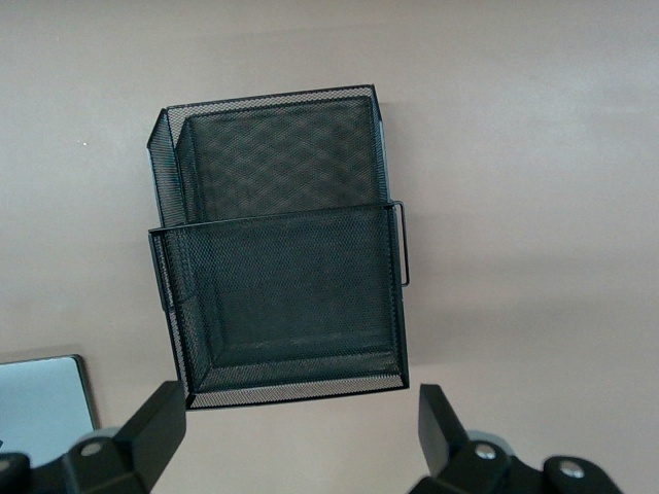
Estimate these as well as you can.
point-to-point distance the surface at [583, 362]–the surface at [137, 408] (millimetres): 665
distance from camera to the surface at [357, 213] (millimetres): 432
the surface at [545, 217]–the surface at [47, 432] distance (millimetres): 790
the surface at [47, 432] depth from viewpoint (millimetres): 594
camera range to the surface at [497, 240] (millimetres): 550
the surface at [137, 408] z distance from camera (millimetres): 595
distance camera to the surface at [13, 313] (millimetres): 570
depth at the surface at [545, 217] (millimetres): 544
